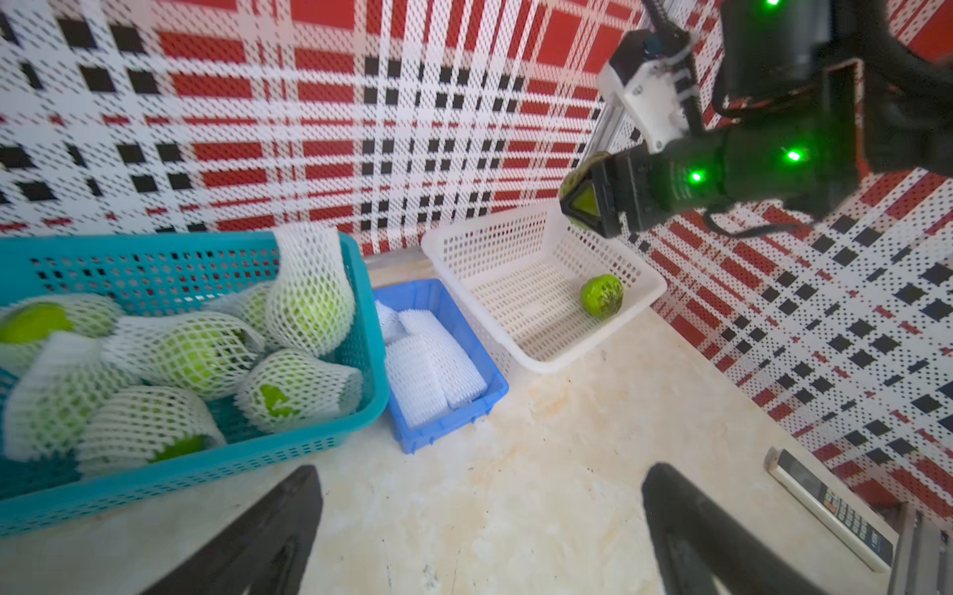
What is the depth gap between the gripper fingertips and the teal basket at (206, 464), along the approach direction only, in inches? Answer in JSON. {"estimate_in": 3.8}
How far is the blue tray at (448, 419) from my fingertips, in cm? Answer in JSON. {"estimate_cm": 27.1}
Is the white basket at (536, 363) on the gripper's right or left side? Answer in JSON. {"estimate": "right"}
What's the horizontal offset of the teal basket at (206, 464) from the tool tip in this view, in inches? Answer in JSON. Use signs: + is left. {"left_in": 7.7}
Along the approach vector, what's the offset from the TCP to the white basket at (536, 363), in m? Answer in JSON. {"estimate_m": 0.238}
